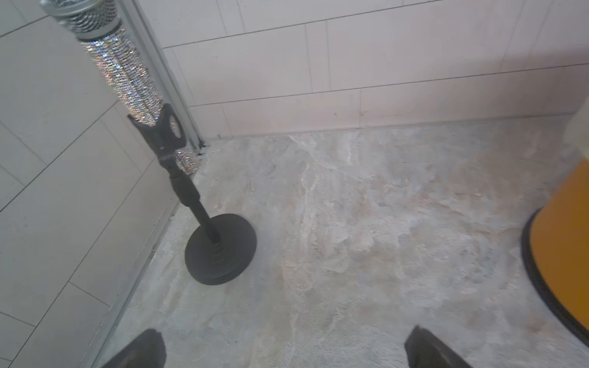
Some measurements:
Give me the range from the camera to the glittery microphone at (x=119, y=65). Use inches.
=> Approximately 8.6 in.
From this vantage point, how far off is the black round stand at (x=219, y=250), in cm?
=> 38.1 cm.
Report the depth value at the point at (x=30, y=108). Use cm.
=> It's roughly 32.6 cm from the lens.
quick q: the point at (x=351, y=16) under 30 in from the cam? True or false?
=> true
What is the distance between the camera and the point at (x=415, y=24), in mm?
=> That's 440 mm.
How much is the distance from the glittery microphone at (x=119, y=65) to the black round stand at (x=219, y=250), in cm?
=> Roughly 25.0 cm.
